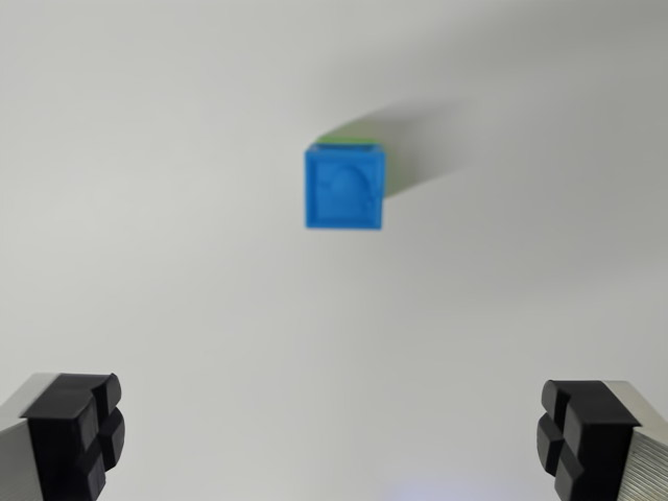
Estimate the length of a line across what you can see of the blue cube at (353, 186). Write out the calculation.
True size ~ 5.2 cm
Edge pixels: (306, 185), (383, 187)
Size in pixels = sqrt((383 - 306)**2 + (187 - 185)**2) = 77 px
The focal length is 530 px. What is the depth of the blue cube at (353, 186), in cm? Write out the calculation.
Depth = focal length * true size / size in pixels = 530 * 5.2 / 77 = 35.8 cm
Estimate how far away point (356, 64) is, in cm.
42.9
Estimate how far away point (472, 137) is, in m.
0.444
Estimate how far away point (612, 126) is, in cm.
44.0
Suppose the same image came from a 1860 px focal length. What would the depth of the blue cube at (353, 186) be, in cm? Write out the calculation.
Depth = focal length * true size / size in pixels = 1860 * 5.2 / 77 = 125.6 cm
